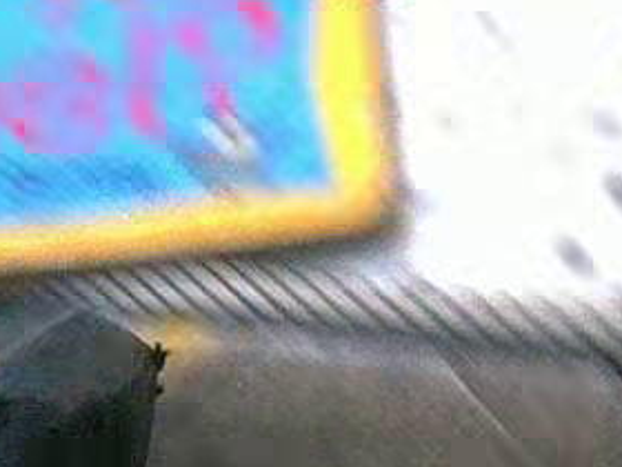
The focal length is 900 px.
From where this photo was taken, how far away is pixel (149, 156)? 0.196 meters
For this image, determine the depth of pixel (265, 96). 0.201 meters
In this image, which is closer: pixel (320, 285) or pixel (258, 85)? pixel (320, 285)
